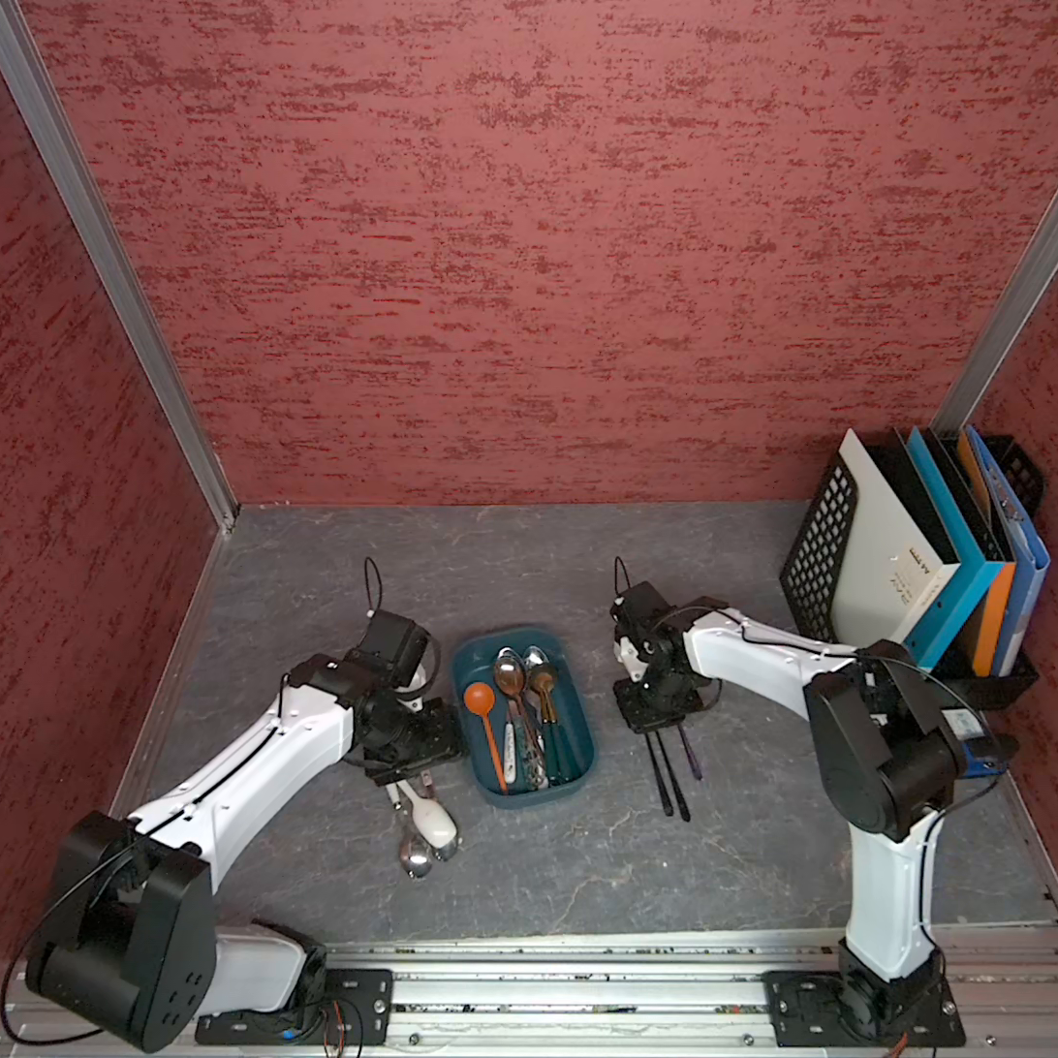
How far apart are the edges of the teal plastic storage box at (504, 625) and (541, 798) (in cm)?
23.8
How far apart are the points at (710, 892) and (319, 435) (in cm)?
88.4
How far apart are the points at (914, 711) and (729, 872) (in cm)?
40.0
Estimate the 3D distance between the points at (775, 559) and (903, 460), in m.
0.324
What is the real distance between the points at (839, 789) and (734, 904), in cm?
34.6
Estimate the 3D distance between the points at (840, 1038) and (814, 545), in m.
0.604
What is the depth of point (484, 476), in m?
1.212
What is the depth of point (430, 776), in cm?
91.1
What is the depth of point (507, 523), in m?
1.219
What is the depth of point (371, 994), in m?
0.763
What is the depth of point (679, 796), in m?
0.907
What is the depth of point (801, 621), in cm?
107.5
